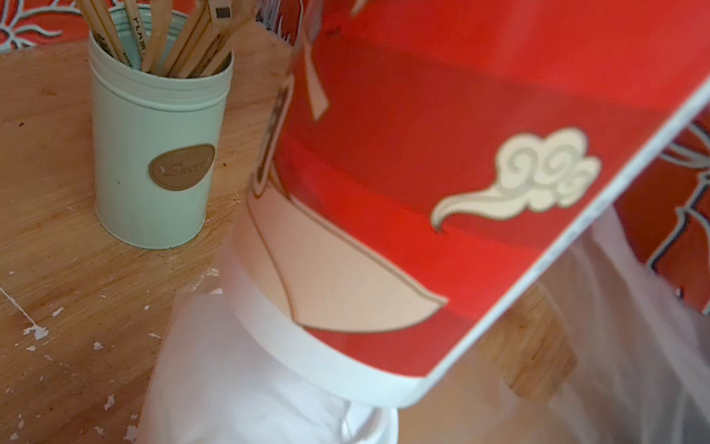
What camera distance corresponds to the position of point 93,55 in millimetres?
295

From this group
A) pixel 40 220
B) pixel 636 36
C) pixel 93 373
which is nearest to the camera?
pixel 636 36

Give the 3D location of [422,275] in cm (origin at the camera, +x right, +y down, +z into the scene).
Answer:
(1.0, 0.8, 7.6)

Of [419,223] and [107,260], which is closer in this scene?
[419,223]

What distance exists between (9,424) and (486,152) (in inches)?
12.65

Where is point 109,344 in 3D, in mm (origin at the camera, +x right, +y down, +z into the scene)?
(-186, 86, 309)

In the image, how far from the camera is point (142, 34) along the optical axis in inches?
12.61

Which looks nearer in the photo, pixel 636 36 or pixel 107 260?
pixel 636 36

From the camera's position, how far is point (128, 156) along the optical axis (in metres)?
0.33

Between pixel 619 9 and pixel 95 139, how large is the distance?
361mm

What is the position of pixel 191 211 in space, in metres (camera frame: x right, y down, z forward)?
(-0.144, -0.009, 0.384)

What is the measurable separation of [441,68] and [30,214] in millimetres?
414

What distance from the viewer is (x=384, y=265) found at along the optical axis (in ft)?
0.25

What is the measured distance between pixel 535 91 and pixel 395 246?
0.085 ft

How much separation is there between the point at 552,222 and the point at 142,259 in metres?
0.37

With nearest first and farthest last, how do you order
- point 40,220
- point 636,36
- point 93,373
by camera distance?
point 636,36, point 93,373, point 40,220

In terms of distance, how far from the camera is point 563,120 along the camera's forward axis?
7.2cm

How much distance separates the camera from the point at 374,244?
0.246 ft

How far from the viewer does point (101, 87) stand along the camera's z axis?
0.989 feet

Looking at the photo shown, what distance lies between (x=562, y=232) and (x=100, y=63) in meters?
0.31

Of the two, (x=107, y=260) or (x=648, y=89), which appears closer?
(x=648, y=89)

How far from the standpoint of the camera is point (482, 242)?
0.07 m

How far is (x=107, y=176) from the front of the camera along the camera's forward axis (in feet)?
1.13
